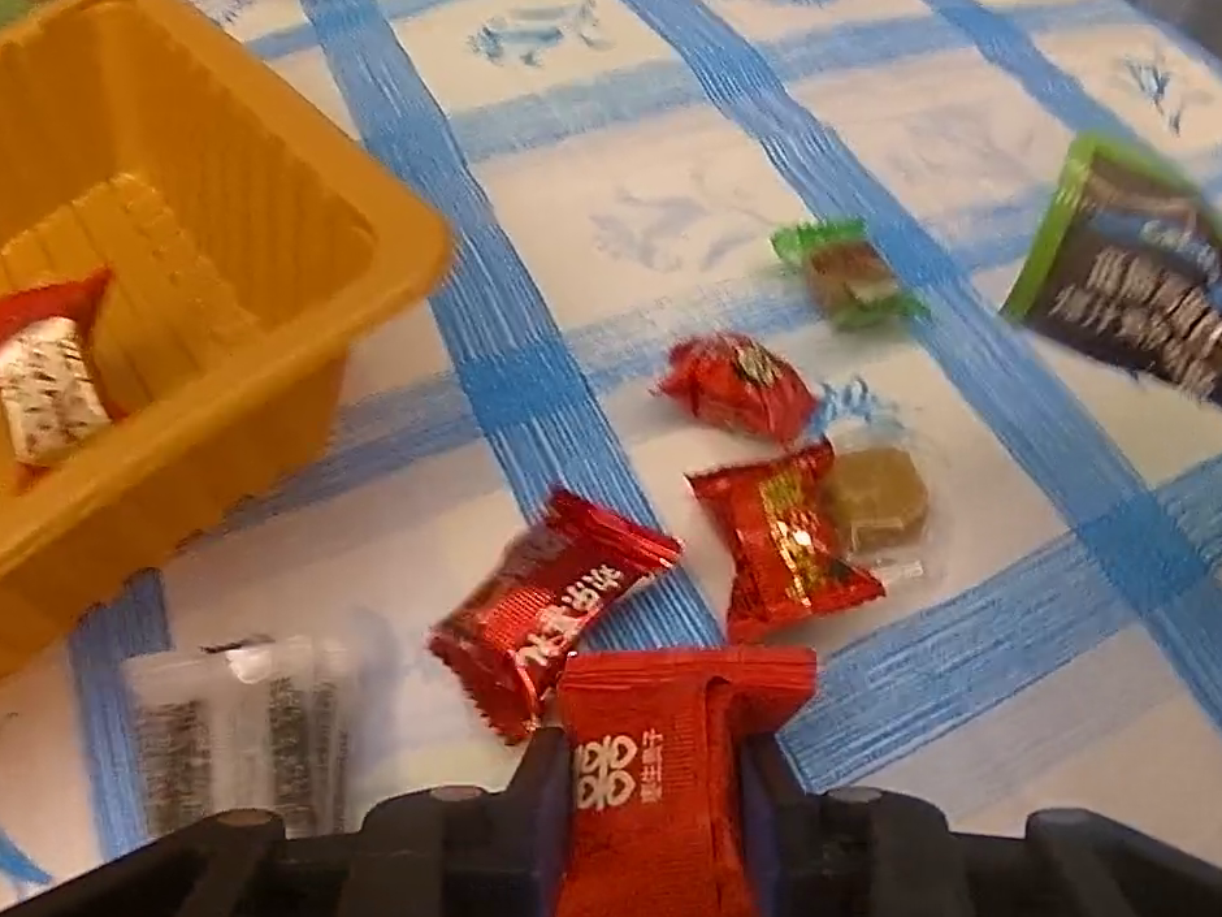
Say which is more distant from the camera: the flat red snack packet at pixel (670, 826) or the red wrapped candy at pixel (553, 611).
red wrapped candy
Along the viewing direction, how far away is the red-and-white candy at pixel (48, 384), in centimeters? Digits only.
19.8
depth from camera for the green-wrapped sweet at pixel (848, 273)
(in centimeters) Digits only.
24.8
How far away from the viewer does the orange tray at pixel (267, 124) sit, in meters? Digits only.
0.203
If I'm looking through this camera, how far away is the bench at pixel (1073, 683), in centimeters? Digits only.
19.8
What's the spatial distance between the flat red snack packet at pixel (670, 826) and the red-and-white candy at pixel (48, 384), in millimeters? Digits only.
177
